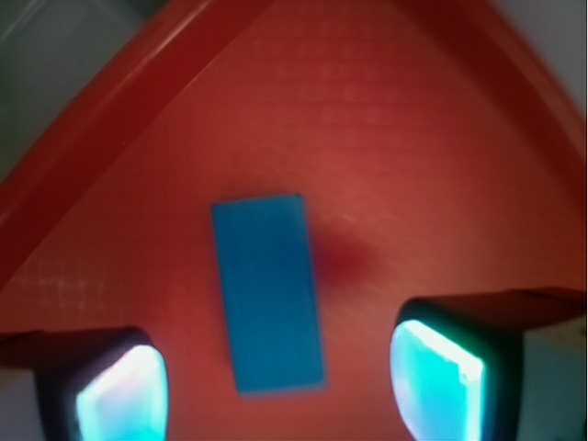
The block: how wide? Answer in cm. Digits only. 3.3
How long is it, the block? Answer in cm. Digits only. 7.0
Report the depth value at the block. Answer in cm. Digits only. 10.9
